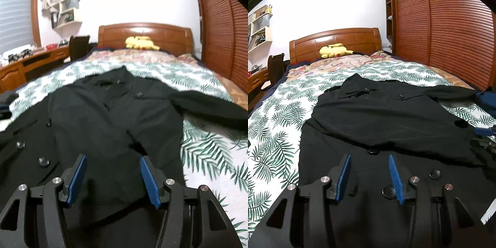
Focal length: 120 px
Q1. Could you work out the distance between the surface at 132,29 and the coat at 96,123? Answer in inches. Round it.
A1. 74 inches

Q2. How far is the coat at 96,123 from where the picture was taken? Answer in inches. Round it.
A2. 9 inches

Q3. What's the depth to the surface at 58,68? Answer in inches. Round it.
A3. 37 inches

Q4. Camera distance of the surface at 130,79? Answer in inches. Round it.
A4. 19 inches

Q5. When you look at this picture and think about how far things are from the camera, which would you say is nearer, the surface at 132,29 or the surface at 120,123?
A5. the surface at 120,123

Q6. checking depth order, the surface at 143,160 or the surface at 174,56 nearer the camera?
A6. the surface at 143,160

